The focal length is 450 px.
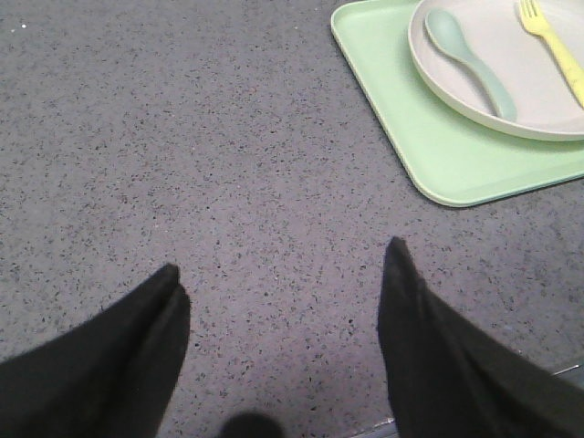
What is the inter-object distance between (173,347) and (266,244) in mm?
231

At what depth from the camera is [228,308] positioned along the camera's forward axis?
1.000 ft

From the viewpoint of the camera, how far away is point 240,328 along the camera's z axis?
29.8 centimetres

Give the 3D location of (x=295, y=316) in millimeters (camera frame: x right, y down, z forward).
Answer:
(2, 79, 302)

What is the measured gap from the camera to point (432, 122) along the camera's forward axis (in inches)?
15.65

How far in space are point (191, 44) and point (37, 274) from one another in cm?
26.7

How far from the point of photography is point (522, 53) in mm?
448

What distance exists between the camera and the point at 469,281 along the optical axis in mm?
316

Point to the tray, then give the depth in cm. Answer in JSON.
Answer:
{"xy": [429, 154], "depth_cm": 37.7}

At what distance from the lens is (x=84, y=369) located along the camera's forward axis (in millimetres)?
69

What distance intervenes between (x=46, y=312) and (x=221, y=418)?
5.49 inches

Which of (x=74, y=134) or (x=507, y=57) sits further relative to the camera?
(x=507, y=57)

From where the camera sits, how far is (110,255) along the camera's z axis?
1.073 feet

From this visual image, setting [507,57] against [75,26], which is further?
[75,26]

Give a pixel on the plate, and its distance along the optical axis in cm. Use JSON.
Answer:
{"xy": [455, 96], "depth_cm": 37.4}

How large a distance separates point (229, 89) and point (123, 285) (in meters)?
0.21

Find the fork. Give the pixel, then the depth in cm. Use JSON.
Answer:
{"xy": [553, 46], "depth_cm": 44.9}

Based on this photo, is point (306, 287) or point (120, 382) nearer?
point (120, 382)

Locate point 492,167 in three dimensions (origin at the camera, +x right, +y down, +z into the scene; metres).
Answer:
(0.164, -0.026, 0.370)

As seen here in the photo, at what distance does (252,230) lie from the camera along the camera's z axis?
339 mm
